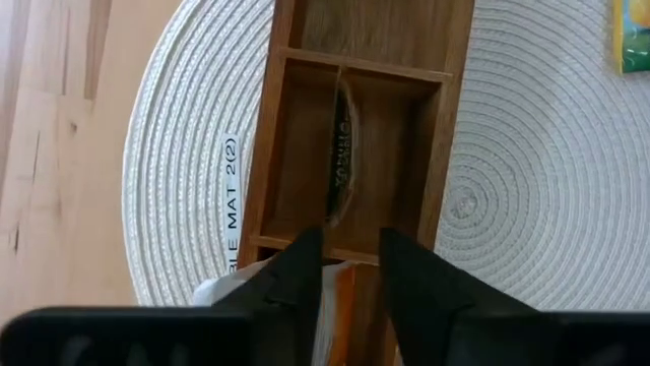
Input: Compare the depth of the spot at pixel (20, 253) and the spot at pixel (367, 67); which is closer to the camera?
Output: The spot at pixel (367, 67).
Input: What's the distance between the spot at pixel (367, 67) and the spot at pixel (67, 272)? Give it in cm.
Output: 20.2 centimeters.
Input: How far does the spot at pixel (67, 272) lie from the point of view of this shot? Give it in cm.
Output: 19.0 centimeters.
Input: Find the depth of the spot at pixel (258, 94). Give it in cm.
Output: 18.1 centimeters.
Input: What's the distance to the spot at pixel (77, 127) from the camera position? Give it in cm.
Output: 18.6 centimeters.
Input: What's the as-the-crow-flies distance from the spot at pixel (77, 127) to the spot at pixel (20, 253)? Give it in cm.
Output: 8.1 centimeters.
